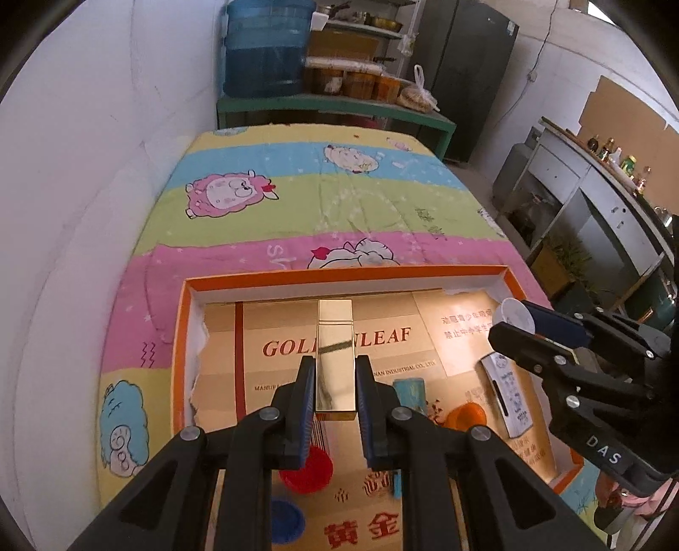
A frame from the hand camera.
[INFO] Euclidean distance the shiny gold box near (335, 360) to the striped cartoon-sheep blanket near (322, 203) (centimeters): 22
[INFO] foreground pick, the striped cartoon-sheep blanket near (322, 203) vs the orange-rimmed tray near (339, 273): orange-rimmed tray
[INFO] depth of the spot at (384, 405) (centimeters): 9
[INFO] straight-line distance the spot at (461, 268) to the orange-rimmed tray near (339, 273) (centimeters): 12
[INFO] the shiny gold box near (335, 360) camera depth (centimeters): 12
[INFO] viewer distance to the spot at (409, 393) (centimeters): 16
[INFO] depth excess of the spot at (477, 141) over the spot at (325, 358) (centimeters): 156
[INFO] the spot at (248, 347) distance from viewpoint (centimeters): 18
